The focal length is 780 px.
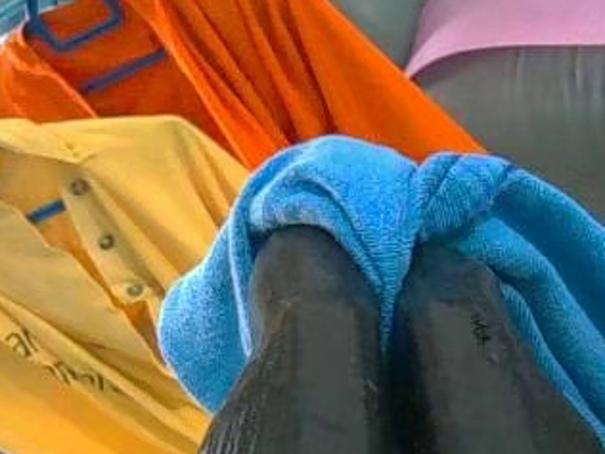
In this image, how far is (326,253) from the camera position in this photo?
84 mm

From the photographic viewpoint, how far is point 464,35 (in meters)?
0.785

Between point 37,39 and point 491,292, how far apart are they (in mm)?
691

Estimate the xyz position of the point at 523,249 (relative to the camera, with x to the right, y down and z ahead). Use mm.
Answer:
(30, 3, 104)

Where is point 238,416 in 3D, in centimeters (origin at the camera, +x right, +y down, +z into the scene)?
(-0.5, 1.6, 6.5)

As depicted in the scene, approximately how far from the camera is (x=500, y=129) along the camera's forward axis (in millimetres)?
792

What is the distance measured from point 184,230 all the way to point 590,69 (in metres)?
0.399

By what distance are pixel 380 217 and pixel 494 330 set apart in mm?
21

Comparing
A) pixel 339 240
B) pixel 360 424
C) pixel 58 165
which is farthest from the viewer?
pixel 58 165

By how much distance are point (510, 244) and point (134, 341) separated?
1.853ft

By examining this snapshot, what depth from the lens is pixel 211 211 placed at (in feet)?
2.007

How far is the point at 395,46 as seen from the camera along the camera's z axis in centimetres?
85.6

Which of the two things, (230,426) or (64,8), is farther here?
(64,8)

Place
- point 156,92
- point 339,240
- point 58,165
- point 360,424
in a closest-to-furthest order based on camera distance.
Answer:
point 360,424 → point 339,240 → point 58,165 → point 156,92

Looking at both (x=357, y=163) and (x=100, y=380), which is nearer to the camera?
(x=357, y=163)

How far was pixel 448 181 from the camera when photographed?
9.9cm

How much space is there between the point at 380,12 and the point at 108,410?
1.676 feet

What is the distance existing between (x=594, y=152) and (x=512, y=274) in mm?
704

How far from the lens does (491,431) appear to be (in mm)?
62

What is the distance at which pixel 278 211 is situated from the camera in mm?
92

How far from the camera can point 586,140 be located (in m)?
0.746

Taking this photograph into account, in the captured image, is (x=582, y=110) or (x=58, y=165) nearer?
(x=58, y=165)

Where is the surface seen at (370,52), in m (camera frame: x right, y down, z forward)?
(0.058, -0.148, 0.652)
